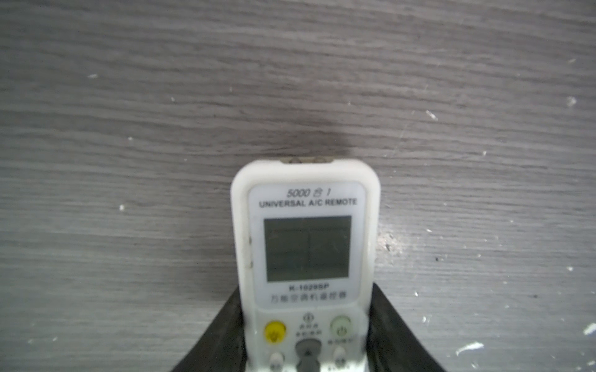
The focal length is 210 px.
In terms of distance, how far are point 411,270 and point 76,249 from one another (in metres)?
0.151

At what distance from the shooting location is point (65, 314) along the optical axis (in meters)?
0.095

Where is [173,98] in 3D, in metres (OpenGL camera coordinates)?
(-0.049, 0.027, -0.076)

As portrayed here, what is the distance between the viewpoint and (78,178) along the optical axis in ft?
0.265

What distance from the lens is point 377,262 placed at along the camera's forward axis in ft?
0.329

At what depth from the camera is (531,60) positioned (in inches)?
3.23

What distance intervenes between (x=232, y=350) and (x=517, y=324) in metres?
0.153

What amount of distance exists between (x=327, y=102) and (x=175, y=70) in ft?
0.183

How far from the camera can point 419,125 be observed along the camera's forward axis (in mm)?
85

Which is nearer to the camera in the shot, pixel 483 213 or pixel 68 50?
pixel 68 50

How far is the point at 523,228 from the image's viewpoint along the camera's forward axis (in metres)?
0.101

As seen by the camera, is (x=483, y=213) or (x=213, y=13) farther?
(x=483, y=213)

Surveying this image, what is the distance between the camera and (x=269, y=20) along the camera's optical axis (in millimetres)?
73

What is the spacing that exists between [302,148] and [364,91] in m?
0.032

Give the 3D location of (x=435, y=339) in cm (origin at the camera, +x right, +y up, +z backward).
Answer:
(7.2, -8.4, -11.5)

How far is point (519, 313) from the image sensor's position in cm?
11.5

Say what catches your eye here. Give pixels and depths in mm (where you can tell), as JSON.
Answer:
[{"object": "screen", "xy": [307, 248]}, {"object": "yellow button", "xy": [275, 331], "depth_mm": 78}]
